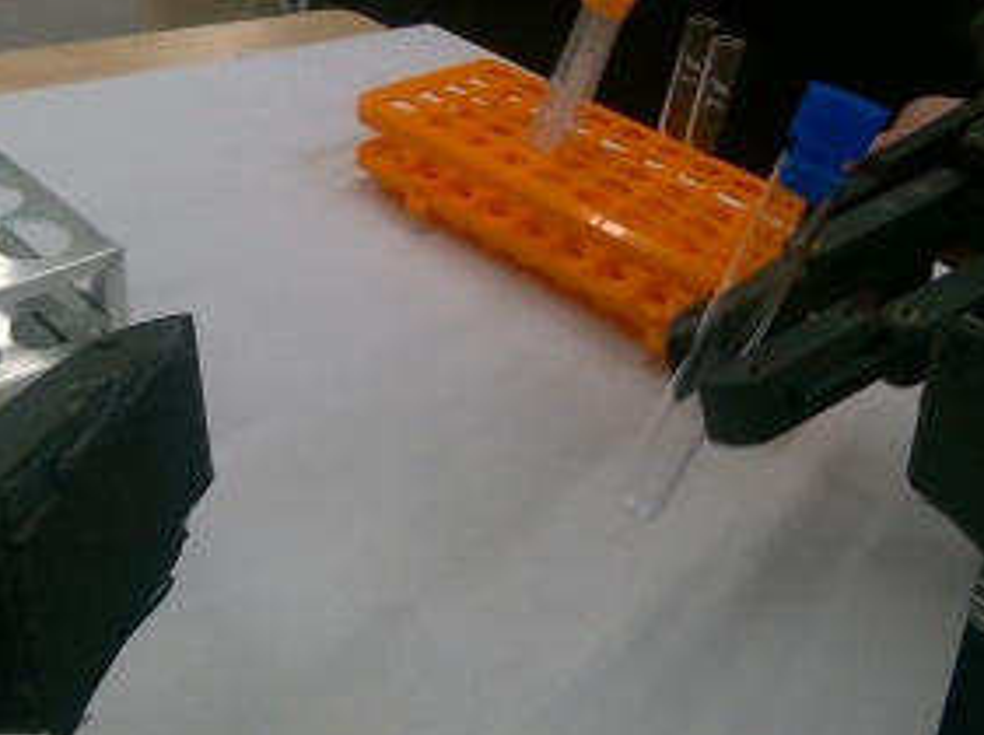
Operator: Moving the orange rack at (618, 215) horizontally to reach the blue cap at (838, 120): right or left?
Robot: Right.
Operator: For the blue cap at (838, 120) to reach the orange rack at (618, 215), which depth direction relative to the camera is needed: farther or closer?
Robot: Farther.
